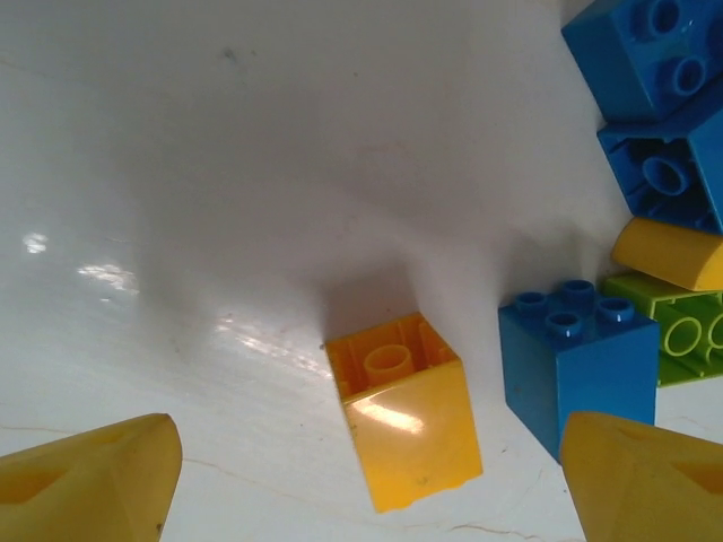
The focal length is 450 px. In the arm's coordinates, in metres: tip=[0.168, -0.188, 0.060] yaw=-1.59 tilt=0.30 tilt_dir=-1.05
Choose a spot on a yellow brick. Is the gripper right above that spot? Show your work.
Yellow brick: pixel (407, 412)
Spot straight below the gripper: (355, 401)
Error right in the image ≈ 0.013 m
Error up in the image ≈ -0.005 m
Image right, in the arm's axes = (cos(yaw), sin(yaw)) = (cos(-1.59), sin(-1.59)) = (-0.019, -1.000)
Image up, in the arm's axes = (-sin(yaw), cos(yaw)) = (1.000, -0.019)
Move = error right × image right + error up × image up = 0.013 × (-0.019, -1.000) + (-0.005) × (1.000, -0.019) = (-0.005, -0.013) m
Goal = tip + move = (0.168, -0.188) + (-0.005, -0.013) = (0.163, -0.201) m
Length of the move = √((-0.005)² + (-0.013)²) = 0.014 m
Lined up (within 0.02 m)? 0.014 < 0.02, so yes
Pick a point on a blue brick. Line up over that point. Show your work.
Blue brick: pixel (576, 367)
Spot straight below the gripper: (355, 401)
Error right in the image ≈ 0.060 m
Error up in the image ≈ 0.000 m
Image right, in the arm's axes = (cos(yaw), sin(yaw)) = (cos(-1.59), sin(-1.59)) = (-0.019, -1.000)
Image up, in the arm's axes = (-sin(yaw), cos(yaw)) = (1.000, -0.019)
Move = error right × image right + error up × image up = 0.060 × (-0.019, -1.000) + 0.000 × (1.000, -0.019) = (-0.001, -0.060) m
Goal = tip + move = (0.168, -0.188) + (-0.001, -0.060) = (0.167, -0.248) m
Length of the move = √((-0.001)² + (-0.060)²) = 0.060 m
Lined up before moving (within 0.02 m)? 0.060 ≥ 0.02, so no
